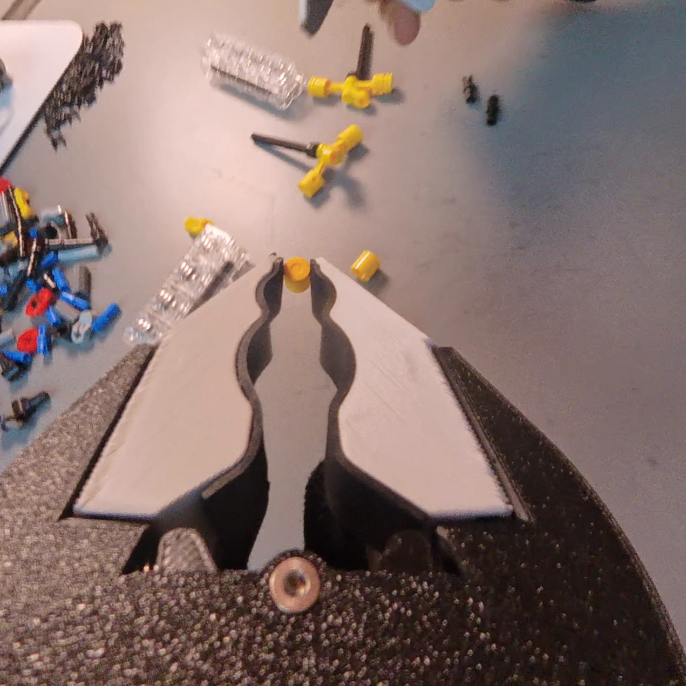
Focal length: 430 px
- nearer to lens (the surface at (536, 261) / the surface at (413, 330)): surface at (413, 330)
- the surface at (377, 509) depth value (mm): 72
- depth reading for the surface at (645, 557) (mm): 152
